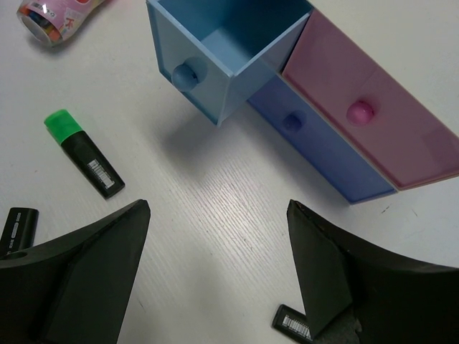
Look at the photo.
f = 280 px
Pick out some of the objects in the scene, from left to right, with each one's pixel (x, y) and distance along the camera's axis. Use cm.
1. black marker: [19, 231], 25.8 cm
2. pink plastic candy bottle: [52, 22], 29.3 cm
3. black marker: [79, 147], 28.4 cm
4. small plastic drawer cabinet: [218, 54], 25.2 cm

